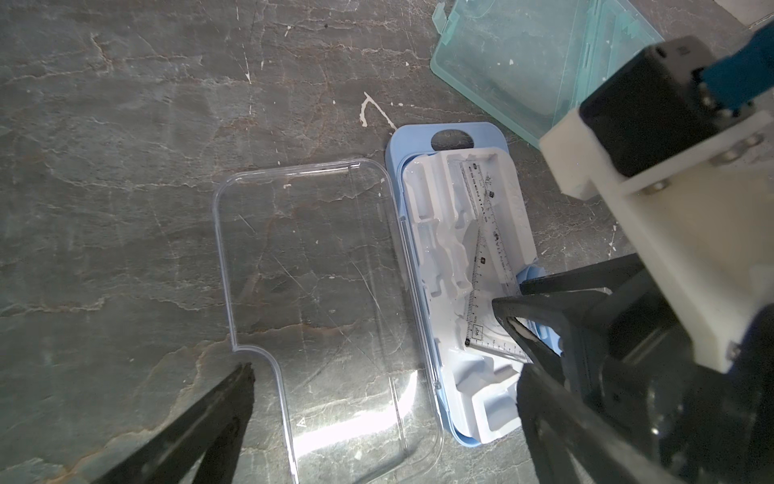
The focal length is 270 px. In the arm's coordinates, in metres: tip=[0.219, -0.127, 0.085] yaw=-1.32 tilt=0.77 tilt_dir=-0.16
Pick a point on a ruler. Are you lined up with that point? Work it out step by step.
Ruler: at (493, 278)
Spot straight below the gripper: (342, 348)
Error right in the picture ≈ 0.101 m
Error up in the picture ≈ 0.039 m
Picture right, in the arm's axes = (cos(yaw), sin(yaw)) = (cos(-1.32), sin(-1.32)) = (0.248, -0.969)
Picture up, in the arm's axes = (-sin(yaw), cos(yaw)) = (0.969, 0.248)
Move = error right × picture right + error up × picture up = 0.101 × (0.248, -0.969) + 0.039 × (0.969, 0.248) = (0.063, -0.088) m
Target = tip + move = (0.219, -0.127) + (0.063, -0.088) = (0.282, -0.215) m
Length of the move = √(0.063² + (-0.088)²) = 0.108 m
Lined up (within 0.02 m)? 0.108 ≥ 0.02, so no
